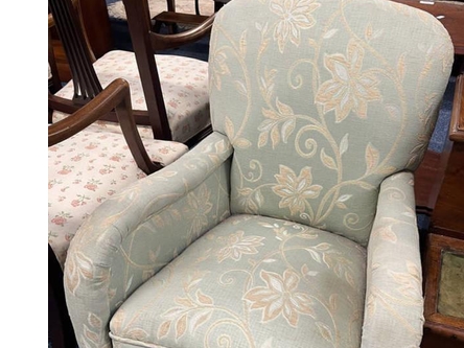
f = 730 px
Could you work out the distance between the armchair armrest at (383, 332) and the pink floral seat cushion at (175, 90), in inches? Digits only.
43
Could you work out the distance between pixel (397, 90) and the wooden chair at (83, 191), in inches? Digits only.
28
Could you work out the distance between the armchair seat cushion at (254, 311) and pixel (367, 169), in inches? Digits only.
15
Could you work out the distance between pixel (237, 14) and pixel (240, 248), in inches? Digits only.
19
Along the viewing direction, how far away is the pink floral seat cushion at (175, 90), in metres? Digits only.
2.03
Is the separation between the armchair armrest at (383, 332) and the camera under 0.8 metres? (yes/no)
no
